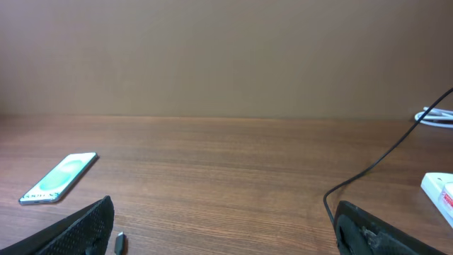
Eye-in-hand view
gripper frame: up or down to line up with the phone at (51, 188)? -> down
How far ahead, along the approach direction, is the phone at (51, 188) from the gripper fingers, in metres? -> about 0.244 m
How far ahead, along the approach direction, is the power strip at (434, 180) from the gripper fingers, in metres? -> about 0.183 m
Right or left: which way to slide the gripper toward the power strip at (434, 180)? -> right
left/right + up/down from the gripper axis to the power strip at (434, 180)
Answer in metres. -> right: 0.287 m and down: 0.125 m
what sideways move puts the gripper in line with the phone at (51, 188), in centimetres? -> left: 30.6 cm
